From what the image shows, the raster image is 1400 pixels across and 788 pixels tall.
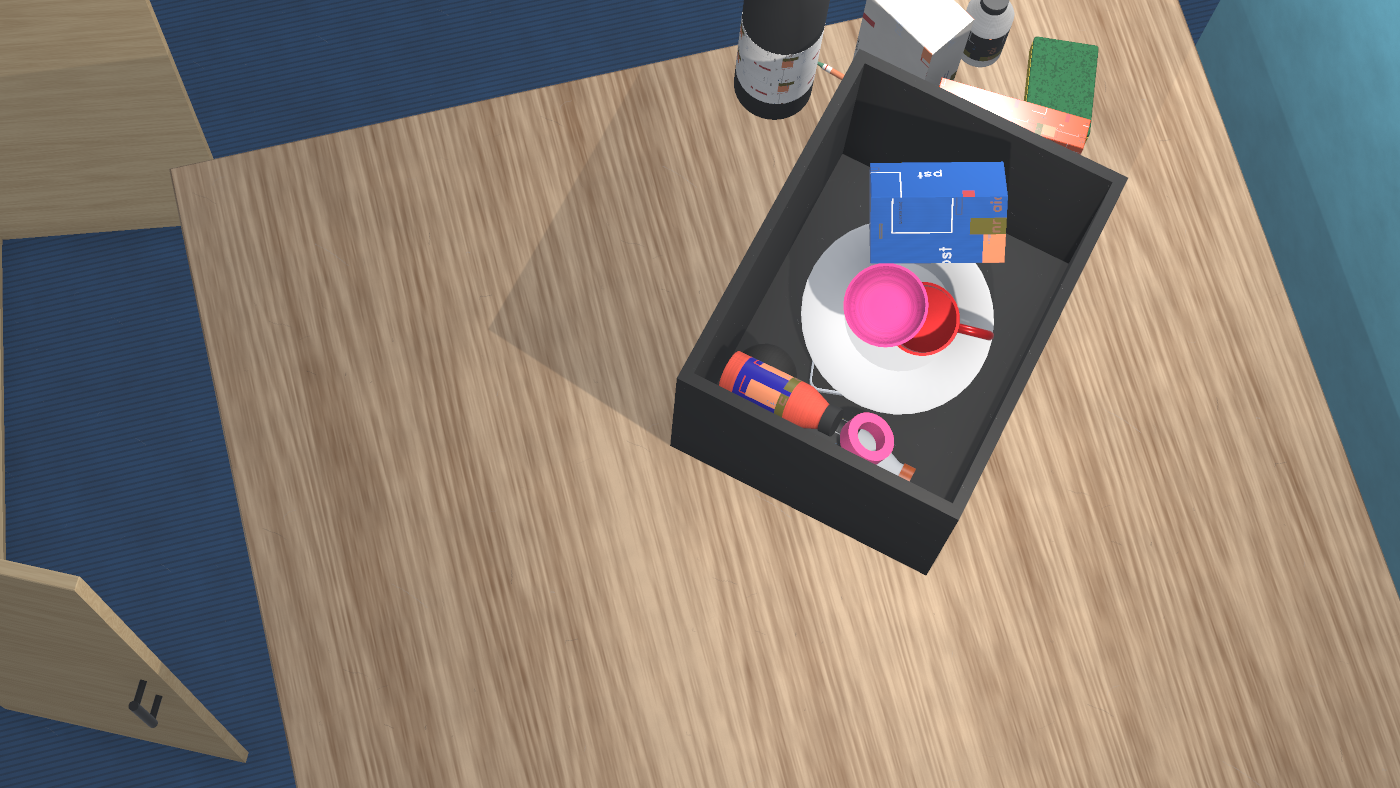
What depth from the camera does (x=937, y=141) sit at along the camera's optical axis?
7.460ft

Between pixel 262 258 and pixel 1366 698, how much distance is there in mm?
1247

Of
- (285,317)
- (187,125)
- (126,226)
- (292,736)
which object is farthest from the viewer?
(126,226)

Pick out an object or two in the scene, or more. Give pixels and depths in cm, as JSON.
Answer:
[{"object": "bottle", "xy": [780, 394], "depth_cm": 214.3}]

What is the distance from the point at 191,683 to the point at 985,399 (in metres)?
1.191

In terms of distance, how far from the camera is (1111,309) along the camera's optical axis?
7.758 ft

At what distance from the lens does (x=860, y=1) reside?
3252mm

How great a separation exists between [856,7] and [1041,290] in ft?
3.304

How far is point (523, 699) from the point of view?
2203 mm

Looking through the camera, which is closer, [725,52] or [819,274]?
[819,274]

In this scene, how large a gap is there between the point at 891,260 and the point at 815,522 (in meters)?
0.296

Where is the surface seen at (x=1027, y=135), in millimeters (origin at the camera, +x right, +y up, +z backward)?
(328, 259, -2183)

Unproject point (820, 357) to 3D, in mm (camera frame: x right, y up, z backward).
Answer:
(128, 39, -2310)

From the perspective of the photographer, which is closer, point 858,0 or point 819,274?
point 819,274

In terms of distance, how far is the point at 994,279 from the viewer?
2.367 metres

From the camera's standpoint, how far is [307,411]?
90.16 inches

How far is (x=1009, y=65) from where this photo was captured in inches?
96.60

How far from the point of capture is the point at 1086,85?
2416 millimetres
